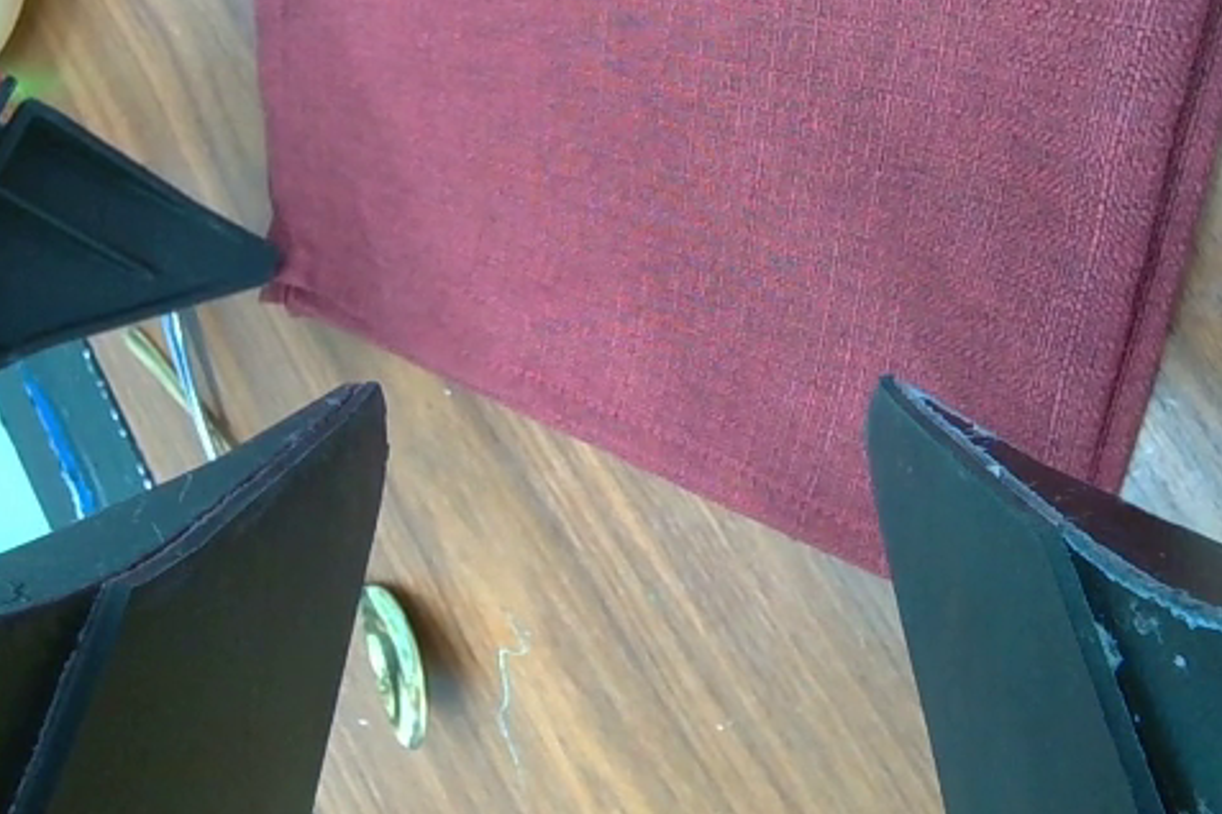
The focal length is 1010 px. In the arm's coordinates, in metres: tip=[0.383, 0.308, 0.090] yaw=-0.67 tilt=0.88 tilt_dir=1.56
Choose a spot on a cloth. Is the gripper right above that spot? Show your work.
Cloth: pixel (757, 24)
Spot straight below the gripper: (835, 306)
Offset right in the image ≈ -0.019 m
Offset up in the image ≈ 0.056 m
Image right, in the arm's axes = (cos(yaw), sin(yaw)) = (cos(-0.67), sin(-0.67)) = (0.784, -0.621)
Image up, in the arm's axes = (-sin(yaw), cos(yaw)) = (0.621, 0.784)
Move = offset right * image right + offset up * image up = -0.019 * (0.784, -0.621) + 0.056 * (0.621, 0.784) = (0.020, 0.056) m
Target = tip + move = (0.383, 0.308) + (0.020, 0.056) = (0.403, 0.364) m
Distance to move = sqrt(0.020^2 + 0.056^2) = 0.059 m
Lined up (within 0.02 m)? 0.059 >= 0.02, so no
